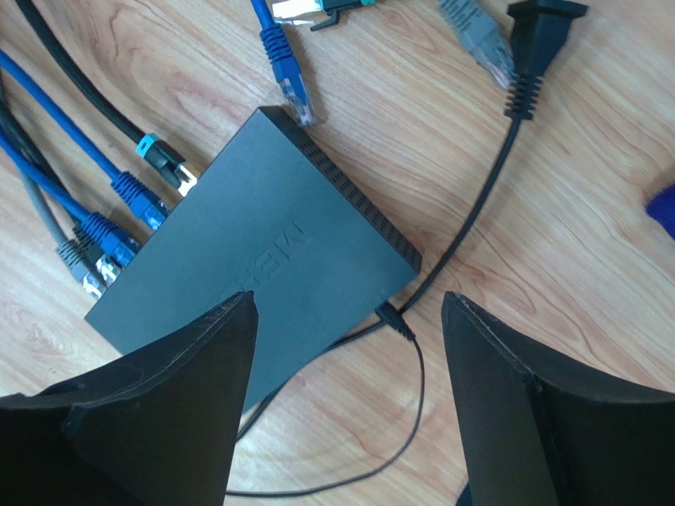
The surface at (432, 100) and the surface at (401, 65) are 0.8 inches apart.
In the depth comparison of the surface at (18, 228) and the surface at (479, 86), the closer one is the surface at (479, 86).
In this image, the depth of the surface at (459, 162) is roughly 8.0 inches.
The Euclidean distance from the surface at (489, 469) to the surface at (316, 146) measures 5.9 inches.
